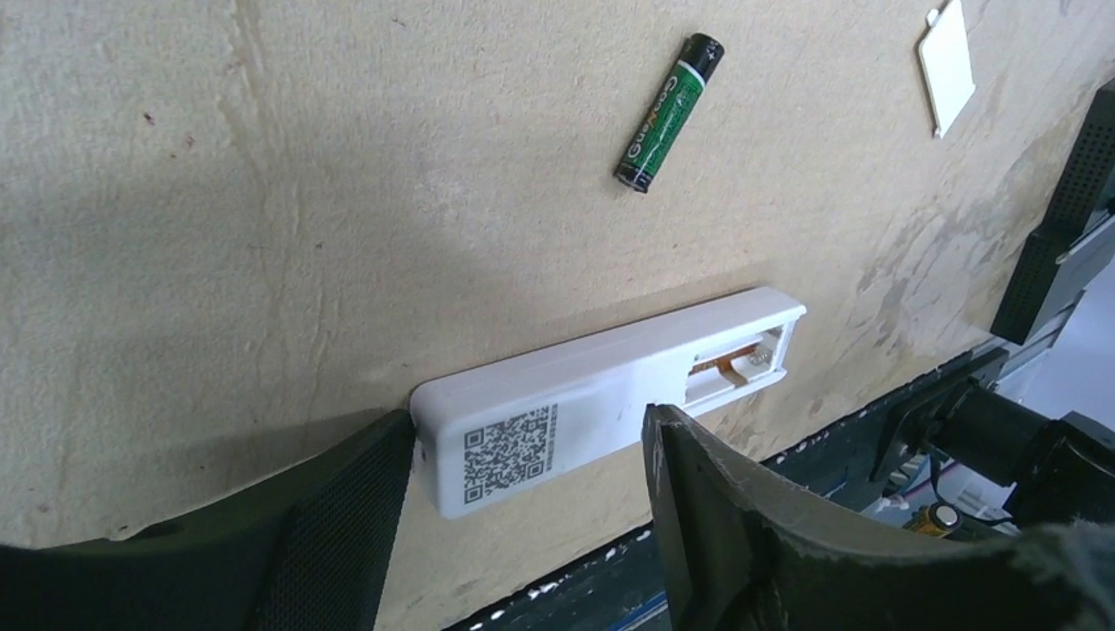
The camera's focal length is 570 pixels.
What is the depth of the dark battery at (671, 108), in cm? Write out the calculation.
Real span ≈ 4.3 cm
Opposite edges: (628, 186), (710, 38)
Span in pixels = √((710 - 628)² + (186 - 38)²) = 169 px
Depth = focal length × real span / span in pixels = 570 × 4.3 / 169 = 14.5 cm
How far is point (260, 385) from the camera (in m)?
0.126
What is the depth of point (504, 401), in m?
0.149
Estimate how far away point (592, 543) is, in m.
0.245
